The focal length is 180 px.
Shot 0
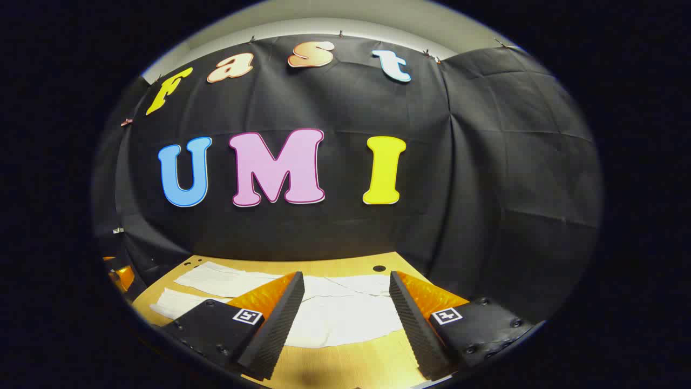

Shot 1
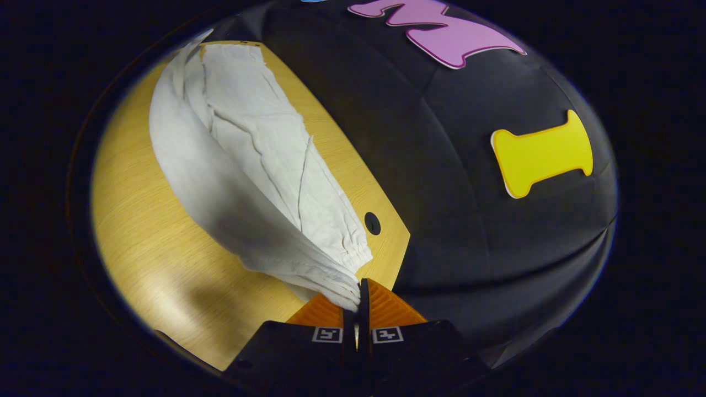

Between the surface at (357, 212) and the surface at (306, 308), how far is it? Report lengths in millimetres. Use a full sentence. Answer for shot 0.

Taking depth into account, the surface at (306, 308) and the surface at (357, 212) are 474 mm apart.

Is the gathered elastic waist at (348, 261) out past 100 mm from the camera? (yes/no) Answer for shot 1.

yes

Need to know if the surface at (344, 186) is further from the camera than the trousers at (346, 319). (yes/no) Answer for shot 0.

yes

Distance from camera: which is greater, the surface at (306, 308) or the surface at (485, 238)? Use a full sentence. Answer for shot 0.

From the camera's viewpoint, the farther of the surface at (306, 308) and the surface at (485, 238) is the surface at (485, 238).

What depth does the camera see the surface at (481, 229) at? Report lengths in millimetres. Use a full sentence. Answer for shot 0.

The distance between the camera and the surface at (481, 229) comes out to 623 mm.

